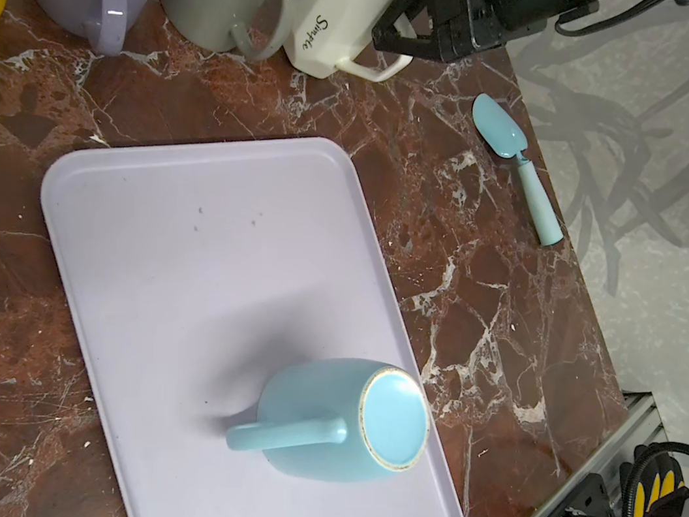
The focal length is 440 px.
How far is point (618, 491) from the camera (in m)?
0.56
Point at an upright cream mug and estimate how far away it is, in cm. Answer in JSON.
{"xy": [340, 7], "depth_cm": 33.7}
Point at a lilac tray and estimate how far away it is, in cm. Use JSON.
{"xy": [198, 265], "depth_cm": 33.0}
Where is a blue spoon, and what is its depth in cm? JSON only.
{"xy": [517, 155], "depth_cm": 57.1}
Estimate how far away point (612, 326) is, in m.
0.68
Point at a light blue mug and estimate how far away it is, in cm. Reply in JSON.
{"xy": [335, 423], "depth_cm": 25.4}
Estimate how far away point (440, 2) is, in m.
0.27
